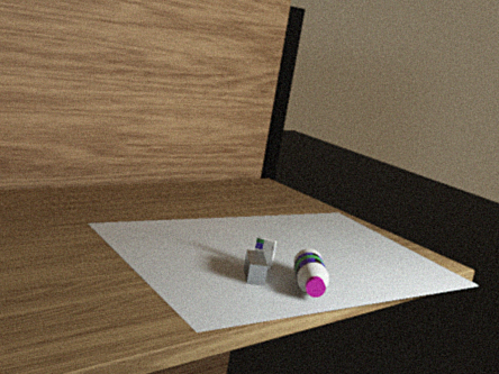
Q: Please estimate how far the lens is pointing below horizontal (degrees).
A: approximately 15 degrees
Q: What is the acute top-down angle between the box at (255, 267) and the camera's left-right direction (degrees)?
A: approximately 85 degrees
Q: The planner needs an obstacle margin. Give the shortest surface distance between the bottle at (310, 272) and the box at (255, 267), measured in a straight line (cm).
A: approximately 4.7 cm
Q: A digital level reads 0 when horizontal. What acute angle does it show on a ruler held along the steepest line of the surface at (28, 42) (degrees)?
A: approximately 90 degrees
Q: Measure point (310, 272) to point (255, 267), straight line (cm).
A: approximately 8.4 cm
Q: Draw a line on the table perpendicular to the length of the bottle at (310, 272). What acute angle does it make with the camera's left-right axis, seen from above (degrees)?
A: approximately 5 degrees
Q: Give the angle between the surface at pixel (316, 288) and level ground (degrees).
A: approximately 90 degrees
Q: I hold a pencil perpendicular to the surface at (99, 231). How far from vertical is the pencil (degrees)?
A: approximately 1 degree
